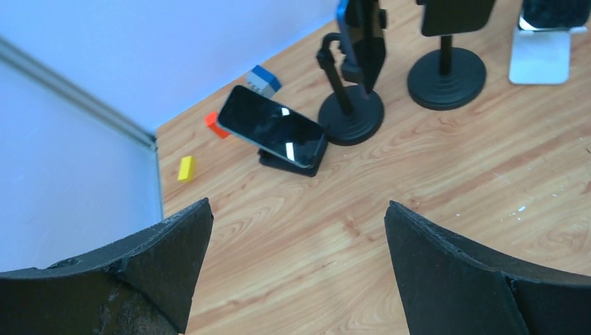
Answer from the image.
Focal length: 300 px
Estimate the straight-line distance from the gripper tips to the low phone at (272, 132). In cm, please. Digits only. 28.9
